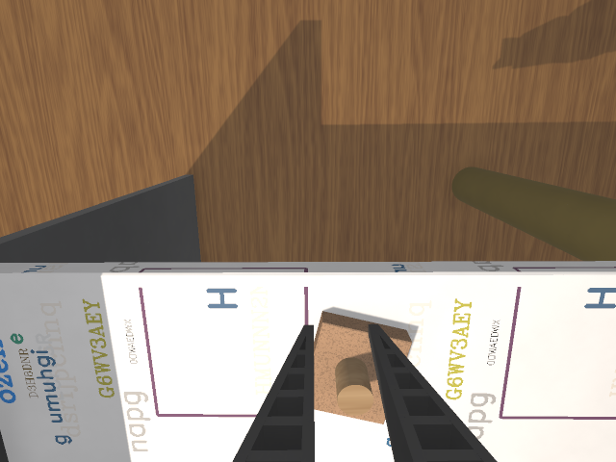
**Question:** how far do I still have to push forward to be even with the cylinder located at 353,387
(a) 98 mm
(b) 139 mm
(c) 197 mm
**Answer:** (a) 98 mm

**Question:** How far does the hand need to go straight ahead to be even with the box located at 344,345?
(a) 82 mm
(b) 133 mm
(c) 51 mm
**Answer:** (b) 133 mm

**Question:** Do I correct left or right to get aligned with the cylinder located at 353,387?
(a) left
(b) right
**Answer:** (b) right

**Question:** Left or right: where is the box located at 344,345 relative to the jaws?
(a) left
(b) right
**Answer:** (b) right

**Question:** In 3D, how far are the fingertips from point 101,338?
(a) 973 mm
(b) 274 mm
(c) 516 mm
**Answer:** (b) 274 mm

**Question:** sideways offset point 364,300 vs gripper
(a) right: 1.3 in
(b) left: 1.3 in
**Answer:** (a) right: 1.3 in

